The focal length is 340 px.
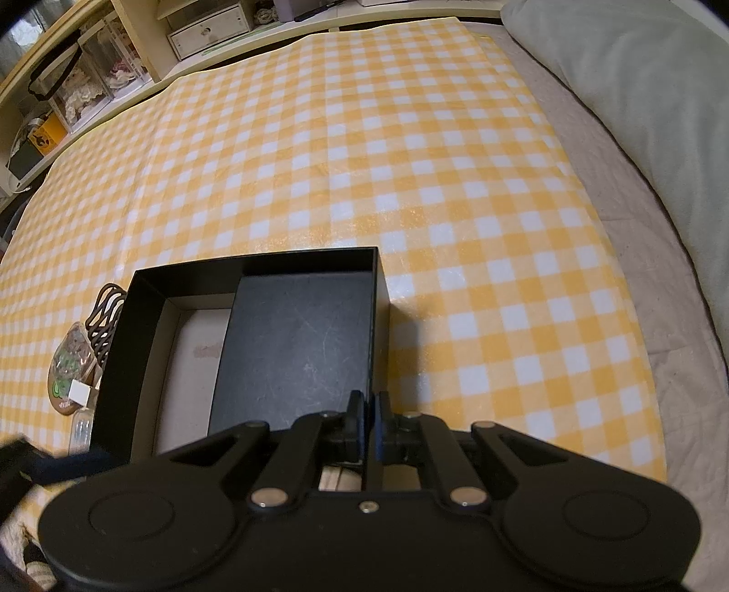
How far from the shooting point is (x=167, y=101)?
0.41m

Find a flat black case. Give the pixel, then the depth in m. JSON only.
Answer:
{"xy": [296, 351], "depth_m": 0.188}

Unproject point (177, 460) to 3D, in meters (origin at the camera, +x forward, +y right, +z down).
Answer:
(0.066, -0.047, 0.034)

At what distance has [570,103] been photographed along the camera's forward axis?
1.017ft

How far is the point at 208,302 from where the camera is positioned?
0.849ft

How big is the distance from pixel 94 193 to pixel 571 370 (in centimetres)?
64.9

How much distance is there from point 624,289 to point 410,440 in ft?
0.80

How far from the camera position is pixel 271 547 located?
0.04m

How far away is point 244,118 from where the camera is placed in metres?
0.37

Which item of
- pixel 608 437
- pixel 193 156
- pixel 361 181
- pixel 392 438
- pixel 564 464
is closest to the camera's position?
pixel 564 464

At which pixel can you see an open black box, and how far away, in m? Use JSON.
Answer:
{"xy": [255, 261], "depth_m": 0.208}

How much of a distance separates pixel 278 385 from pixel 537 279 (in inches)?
7.77

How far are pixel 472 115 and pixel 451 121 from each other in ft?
0.09

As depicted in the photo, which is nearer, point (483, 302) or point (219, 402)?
point (219, 402)

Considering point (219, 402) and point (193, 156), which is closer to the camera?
point (219, 402)

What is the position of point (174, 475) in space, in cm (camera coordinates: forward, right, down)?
(5.6, -4.1, 3.3)

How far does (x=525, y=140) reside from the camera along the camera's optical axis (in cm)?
29.2

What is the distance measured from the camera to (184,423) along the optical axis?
233 mm

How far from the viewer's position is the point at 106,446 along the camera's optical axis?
0.18 meters

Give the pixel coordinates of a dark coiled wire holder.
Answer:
[106,314]
